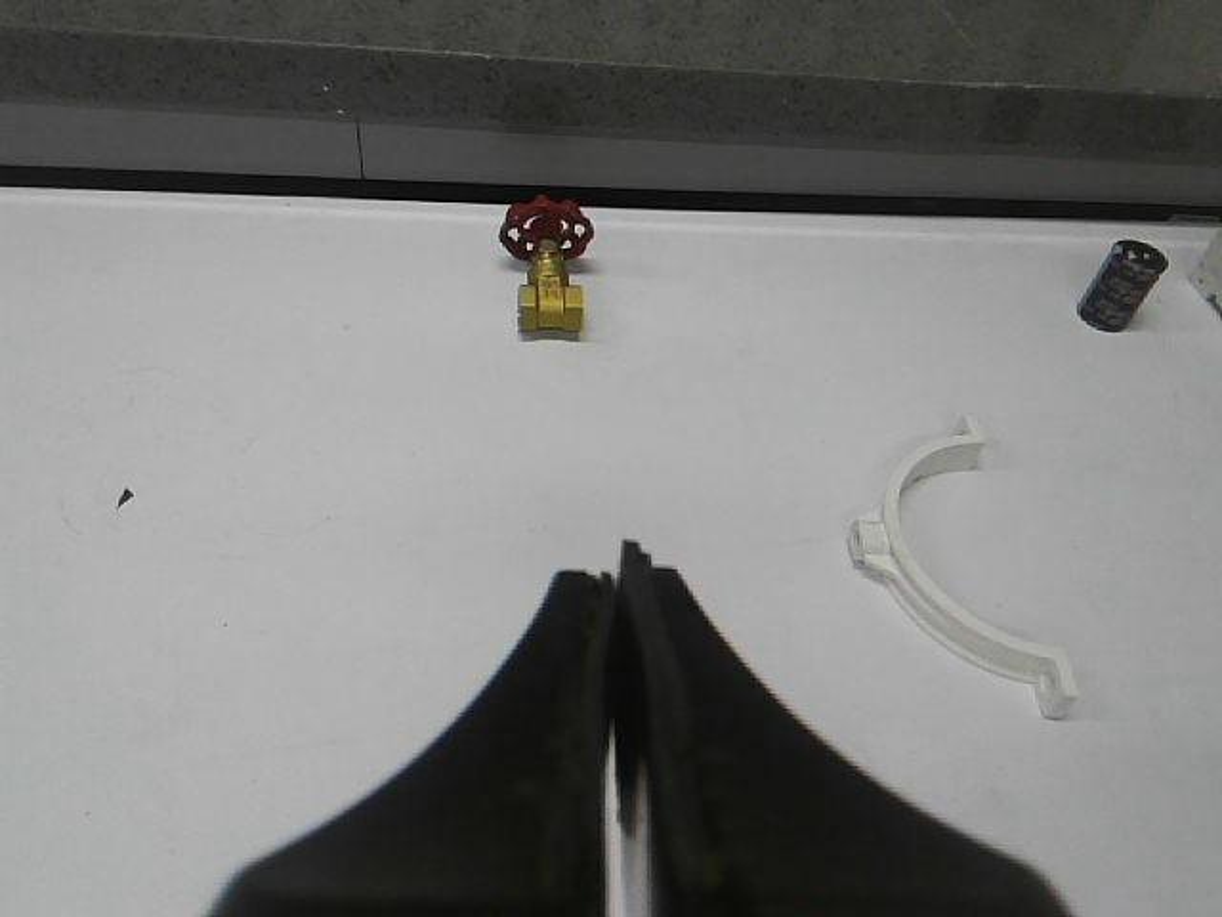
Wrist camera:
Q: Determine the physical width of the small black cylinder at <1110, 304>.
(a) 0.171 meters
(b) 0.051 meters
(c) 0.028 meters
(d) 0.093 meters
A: c
